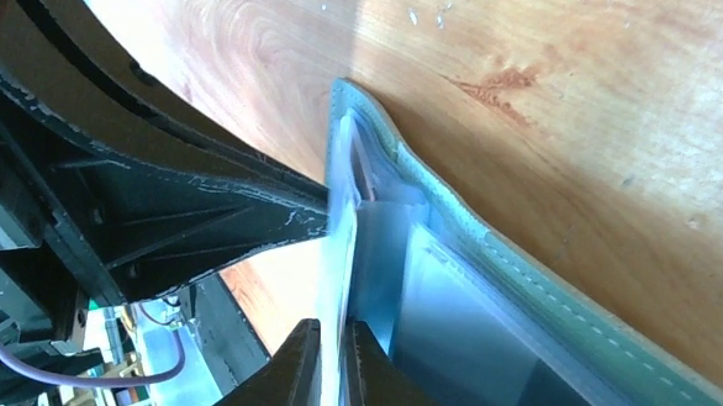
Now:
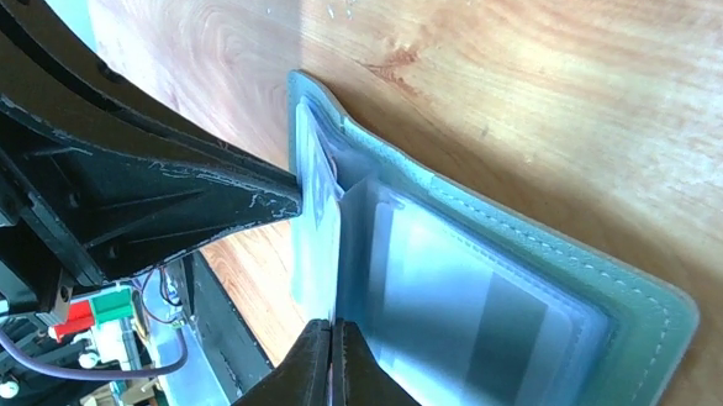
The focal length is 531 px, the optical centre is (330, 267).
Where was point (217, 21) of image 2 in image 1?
[252, 13]
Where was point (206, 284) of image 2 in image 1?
[212, 288]
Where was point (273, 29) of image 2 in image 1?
[327, 28]
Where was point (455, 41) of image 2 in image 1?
[598, 69]
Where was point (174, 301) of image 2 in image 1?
[172, 301]
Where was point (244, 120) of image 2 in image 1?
[278, 125]
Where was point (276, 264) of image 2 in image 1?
[305, 283]
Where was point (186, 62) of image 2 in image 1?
[207, 53]
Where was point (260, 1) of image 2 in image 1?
out of view
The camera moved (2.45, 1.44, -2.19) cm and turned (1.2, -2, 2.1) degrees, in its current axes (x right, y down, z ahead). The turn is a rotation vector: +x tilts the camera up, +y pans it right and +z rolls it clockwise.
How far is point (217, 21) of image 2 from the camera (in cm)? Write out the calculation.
In image 1: (252, 13)
Lens distortion: small
Corrected for the turn = (252, 13) rotated by (-1.2, 2, -2.1) degrees = (263, 30)
Parallax in x = 263 - 217 = 46 px
Pixels from centre = 263 - 330 = -67 px
Depth = (focal length · move right - pixels from centre · move ahead) / parallax = (531 · 2.45 - (-67) · (-2.19)) / 46 = (1300.95 - 146.73) / 46 = 1154.22 / 46 = 25.1 cm
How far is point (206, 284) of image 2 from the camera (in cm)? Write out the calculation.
In image 1: (212, 288)
Lens distortion: small
Corrected for the turn = (212, 288) rotated by (-1.2, 2, -2.1) degrees = (232, 303)
Parallax in x = 232 - 206 = 26 px
Pixels from centre = 232 - 330 = -98 px
Depth = (focal length · move right - pixels from centre · move ahead) / parallax = (531 · 2.45 - (-98) · (-2.19)) / 26 = (1300.95 - 214.62) / 26 = 1086.33 / 26 = 41.8 cm
